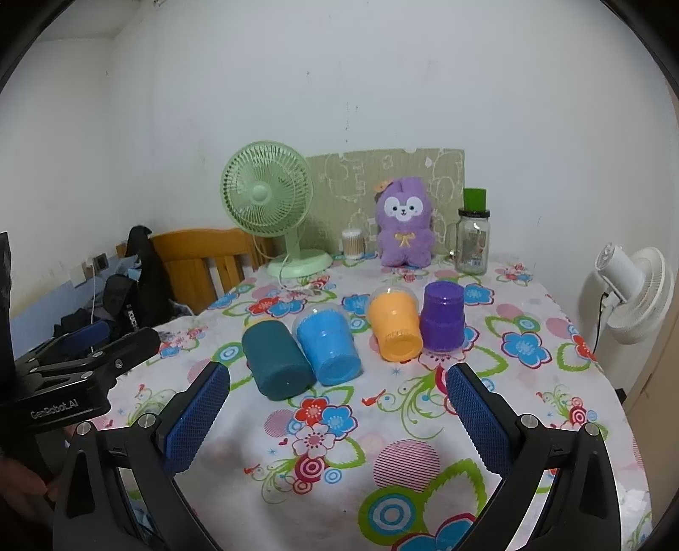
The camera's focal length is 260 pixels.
**Question:** Quick one: depth of the green fan at x=272, y=204?
**Answer:** ~51.3 cm

**Question:** Which is farther out, the dark teal cup at x=276, y=360 or the flowered tablecloth at x=425, y=424?
**Answer:** the dark teal cup

**Question:** The green lid at x=475, y=200 is how far from the camera?
**Answer:** ~46.1 cm

**Question:** Okay, the blue cup at x=329, y=348 versus the purple plush toy at x=405, y=225: which one's closer to the camera?
**Answer:** the blue cup

**Question:** Can you tell how far the point at x=482, y=215 is from the camera?
**Answer:** ~46.4 cm

**Question:** How far is the purple cup at x=444, y=316 from where the picture was taken?
**Answer:** ~29.8 cm

